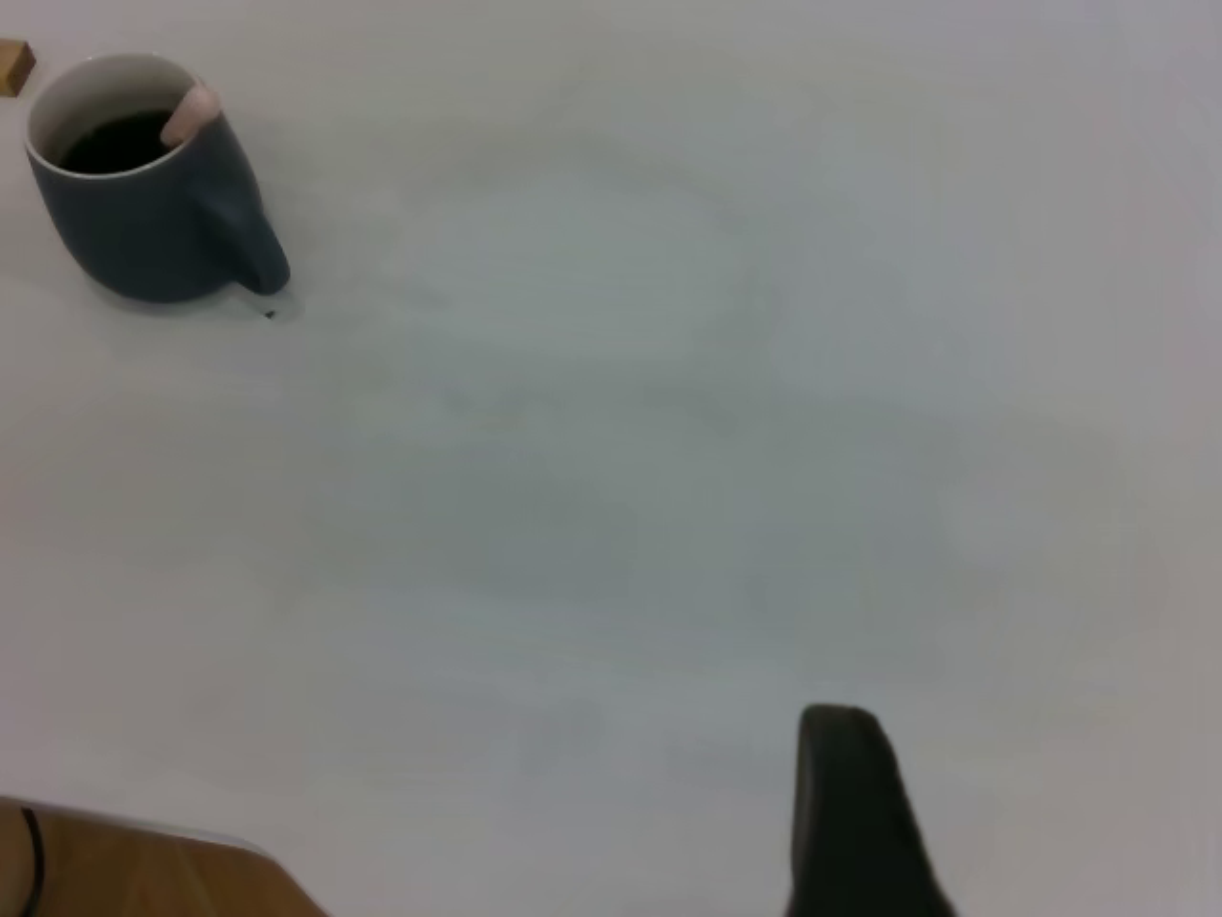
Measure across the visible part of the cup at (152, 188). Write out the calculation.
Actual size ≈ 9.3 cm
Endpoints: (58, 229), (240, 150)
Size in the image = √((240 - 58)² + (229 - 150)²) = 198 px
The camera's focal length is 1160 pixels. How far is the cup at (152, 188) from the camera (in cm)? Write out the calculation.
Distance from the camera = focal length × actual size / size in the image = 1160 × 9.3 / 198 = 54.5 cm
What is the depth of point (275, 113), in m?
0.65
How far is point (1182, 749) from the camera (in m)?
0.48
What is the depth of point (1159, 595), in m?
0.52
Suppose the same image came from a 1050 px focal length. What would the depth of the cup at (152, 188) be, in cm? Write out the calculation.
Distance from the camera = focal length × actual size / size in the image = 1050 × 9.3 / 198 = 49.3 cm
